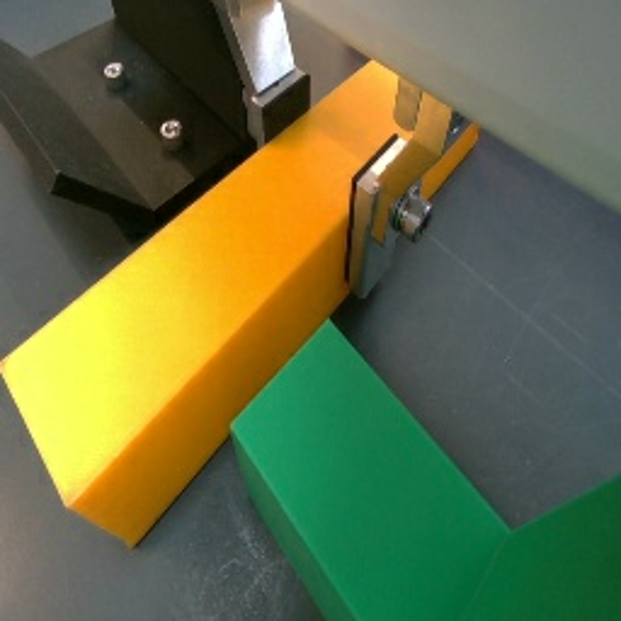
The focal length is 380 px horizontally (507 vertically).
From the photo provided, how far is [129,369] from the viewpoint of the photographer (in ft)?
0.30

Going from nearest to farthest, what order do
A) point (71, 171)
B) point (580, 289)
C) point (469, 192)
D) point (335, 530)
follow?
point (335, 530) < point (71, 171) < point (580, 289) < point (469, 192)

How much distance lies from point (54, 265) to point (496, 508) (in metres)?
0.18

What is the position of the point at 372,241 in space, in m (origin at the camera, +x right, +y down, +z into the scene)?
(0.021, -0.016, 0.117)

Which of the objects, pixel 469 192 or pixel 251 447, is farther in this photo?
pixel 469 192

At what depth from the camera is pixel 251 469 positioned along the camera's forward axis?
0.08 meters

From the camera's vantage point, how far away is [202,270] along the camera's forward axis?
104 mm

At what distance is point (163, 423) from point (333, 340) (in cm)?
4.3

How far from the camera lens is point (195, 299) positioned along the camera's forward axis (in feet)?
0.33

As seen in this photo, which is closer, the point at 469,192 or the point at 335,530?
the point at 335,530

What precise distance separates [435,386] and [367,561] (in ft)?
0.25

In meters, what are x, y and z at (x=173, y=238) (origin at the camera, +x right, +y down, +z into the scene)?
(-0.038, -0.015, 0.109)

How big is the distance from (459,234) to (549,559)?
0.13 metres

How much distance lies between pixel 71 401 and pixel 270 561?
0.06 meters

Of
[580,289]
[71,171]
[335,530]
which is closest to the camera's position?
[335,530]

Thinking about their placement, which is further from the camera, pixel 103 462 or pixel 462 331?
pixel 462 331

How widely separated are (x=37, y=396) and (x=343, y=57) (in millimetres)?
206

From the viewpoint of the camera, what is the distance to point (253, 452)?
7.7cm

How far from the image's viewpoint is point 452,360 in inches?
5.48

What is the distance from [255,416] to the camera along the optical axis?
0.264ft

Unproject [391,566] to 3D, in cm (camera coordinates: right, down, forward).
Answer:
(1.6, 3.5, 6.8)

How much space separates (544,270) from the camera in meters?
0.16

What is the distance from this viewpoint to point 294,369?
0.09 meters
